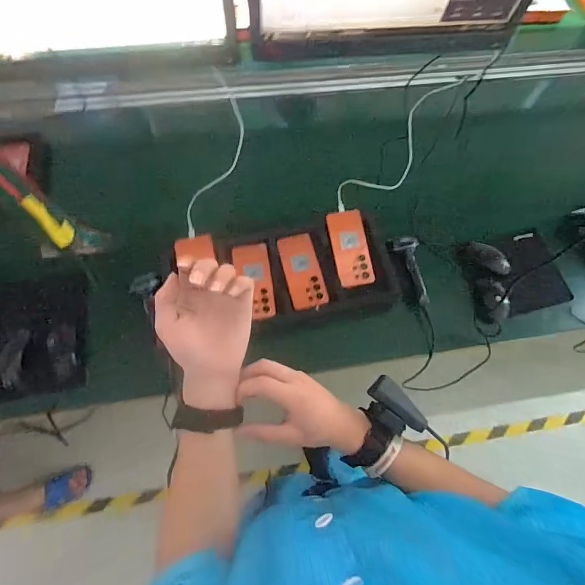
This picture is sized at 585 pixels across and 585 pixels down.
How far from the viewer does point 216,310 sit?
1.269ft

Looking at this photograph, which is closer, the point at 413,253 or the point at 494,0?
the point at 494,0

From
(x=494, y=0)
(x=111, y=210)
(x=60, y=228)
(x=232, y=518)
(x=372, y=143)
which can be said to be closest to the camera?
(x=232, y=518)

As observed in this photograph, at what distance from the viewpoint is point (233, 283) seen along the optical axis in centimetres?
37.8

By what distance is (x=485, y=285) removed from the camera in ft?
2.762

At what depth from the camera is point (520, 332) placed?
3.112ft

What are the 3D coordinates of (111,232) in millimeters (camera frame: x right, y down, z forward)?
(-417, -139, 866)

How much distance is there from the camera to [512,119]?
1.590 meters

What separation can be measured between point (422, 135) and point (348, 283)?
332 millimetres

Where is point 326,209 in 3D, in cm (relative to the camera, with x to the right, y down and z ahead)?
(7.7, -18.6, 83.4)

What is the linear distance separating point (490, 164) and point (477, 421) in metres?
1.253

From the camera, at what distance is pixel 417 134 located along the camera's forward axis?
29.13 inches

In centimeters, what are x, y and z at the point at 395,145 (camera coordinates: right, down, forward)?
(21.3, -30.4, 75.9)

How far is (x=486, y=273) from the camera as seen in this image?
846 mm

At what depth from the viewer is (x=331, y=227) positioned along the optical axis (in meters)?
0.828

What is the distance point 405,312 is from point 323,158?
391 millimetres

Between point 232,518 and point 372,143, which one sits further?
point 372,143

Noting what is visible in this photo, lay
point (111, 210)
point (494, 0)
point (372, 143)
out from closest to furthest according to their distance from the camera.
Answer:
point (494, 0) < point (372, 143) < point (111, 210)

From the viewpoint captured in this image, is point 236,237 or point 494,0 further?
point 236,237

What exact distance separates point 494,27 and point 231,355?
1.852 feet

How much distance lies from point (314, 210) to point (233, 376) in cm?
53.1

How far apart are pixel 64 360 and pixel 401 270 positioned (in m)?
0.727

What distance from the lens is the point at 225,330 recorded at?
1.281 feet
